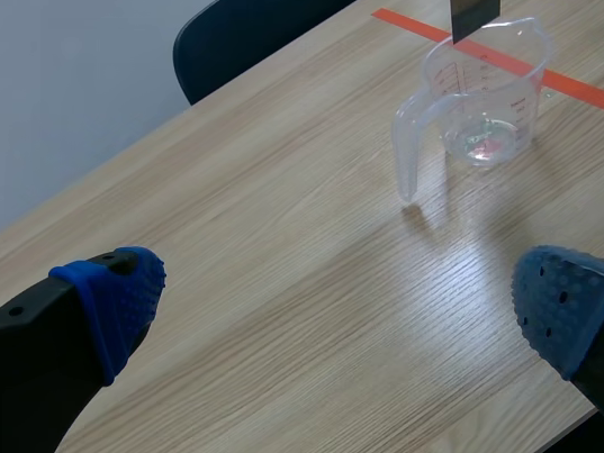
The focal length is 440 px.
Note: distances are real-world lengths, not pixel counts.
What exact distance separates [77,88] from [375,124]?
610 mm

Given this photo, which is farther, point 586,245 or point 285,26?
point 285,26

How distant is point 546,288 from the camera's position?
9.2 cm

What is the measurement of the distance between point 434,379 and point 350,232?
0.150 metres

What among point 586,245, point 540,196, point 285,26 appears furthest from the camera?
point 285,26

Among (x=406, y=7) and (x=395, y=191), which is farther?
(x=406, y=7)

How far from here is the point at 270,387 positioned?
32.1cm

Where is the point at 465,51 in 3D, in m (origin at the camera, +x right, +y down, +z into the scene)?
(0.138, -0.148, 0.378)

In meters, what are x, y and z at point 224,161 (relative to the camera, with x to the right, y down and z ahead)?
(-0.092, -0.077, 0.532)

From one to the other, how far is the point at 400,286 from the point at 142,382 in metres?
0.229

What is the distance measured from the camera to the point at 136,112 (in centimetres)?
94.5

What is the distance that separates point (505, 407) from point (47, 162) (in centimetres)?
74.6

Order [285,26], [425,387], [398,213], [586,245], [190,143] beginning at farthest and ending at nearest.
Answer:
[285,26]
[190,143]
[398,213]
[586,245]
[425,387]

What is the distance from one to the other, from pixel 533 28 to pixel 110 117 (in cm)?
77.2

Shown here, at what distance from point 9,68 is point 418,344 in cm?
74.5

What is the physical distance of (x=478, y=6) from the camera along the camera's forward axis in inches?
13.08

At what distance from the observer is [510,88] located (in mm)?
311

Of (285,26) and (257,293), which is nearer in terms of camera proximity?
(257,293)

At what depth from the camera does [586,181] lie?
33.6cm

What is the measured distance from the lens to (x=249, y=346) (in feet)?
1.151

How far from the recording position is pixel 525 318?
99 mm

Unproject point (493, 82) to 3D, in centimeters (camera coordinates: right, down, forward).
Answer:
(16.8, -12.7, 39.3)

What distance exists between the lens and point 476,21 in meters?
0.342
